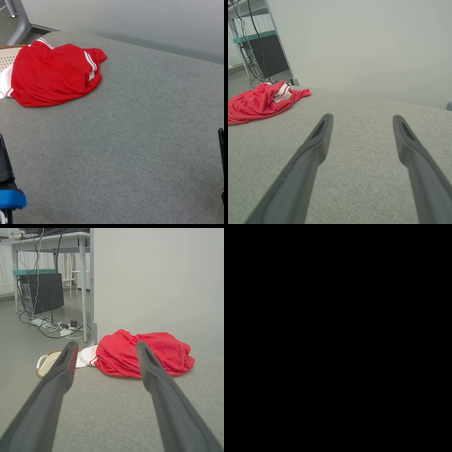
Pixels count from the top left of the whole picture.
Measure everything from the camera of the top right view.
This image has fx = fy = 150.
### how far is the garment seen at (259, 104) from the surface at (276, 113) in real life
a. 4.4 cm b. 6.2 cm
a.

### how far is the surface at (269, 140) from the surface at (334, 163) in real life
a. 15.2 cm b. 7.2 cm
a.

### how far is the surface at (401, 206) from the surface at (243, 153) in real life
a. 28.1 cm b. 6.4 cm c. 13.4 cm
a.

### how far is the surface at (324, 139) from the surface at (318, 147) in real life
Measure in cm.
0.7 cm

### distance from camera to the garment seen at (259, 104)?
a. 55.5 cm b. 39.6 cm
b.

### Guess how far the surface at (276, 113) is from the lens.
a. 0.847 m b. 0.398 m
b.

